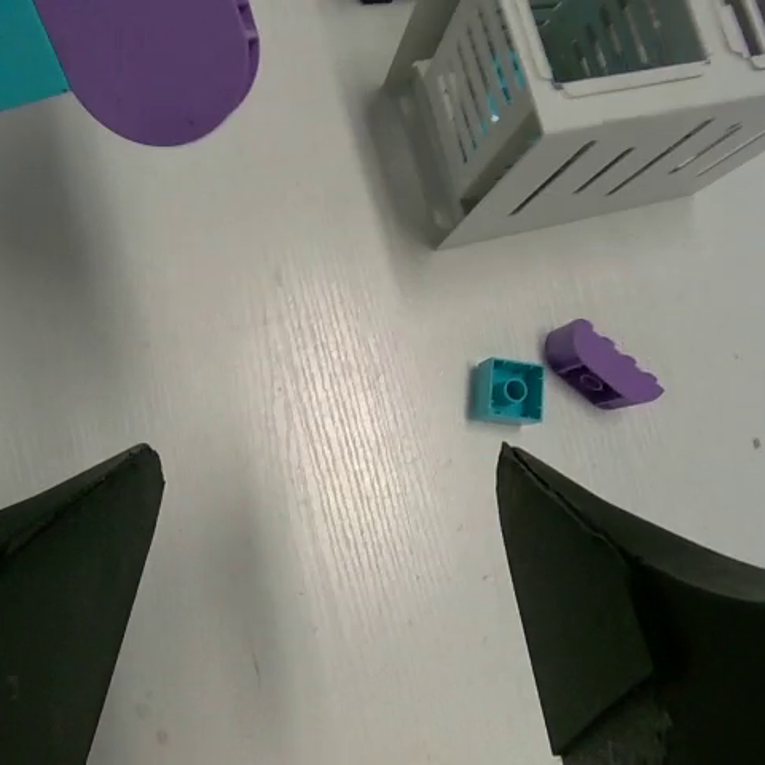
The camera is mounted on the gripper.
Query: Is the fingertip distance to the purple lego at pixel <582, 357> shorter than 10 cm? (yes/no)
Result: No.
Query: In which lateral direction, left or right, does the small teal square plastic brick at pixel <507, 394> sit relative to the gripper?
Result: Right.
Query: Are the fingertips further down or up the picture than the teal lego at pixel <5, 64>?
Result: Down.
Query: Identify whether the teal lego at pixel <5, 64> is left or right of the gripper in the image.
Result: Left.
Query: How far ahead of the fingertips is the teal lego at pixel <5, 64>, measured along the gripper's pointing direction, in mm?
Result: About 47 mm.
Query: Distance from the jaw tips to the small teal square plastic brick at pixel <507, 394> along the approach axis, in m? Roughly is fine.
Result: About 0.14 m.
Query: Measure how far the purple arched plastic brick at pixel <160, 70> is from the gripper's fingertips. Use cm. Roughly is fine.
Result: About 9 cm.
